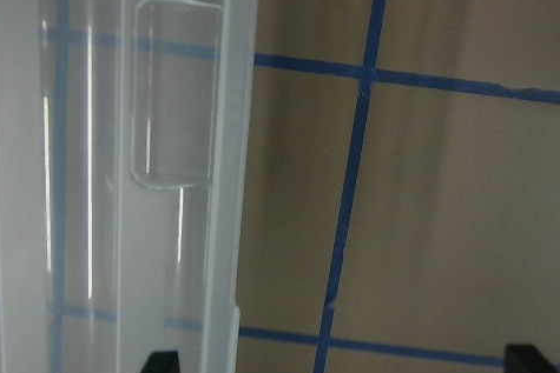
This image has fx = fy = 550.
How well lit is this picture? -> The lighting is rather dim, with a few bright reflections on the shiny clear surface.
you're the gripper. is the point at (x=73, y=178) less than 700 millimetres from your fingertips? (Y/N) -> Y
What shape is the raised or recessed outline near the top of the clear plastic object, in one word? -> Rectangular
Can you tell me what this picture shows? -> A clear plastic object with raised edges sits at the left on a tan surface crossed by dark blue lines, with dark tips poking in at the bottom edge.
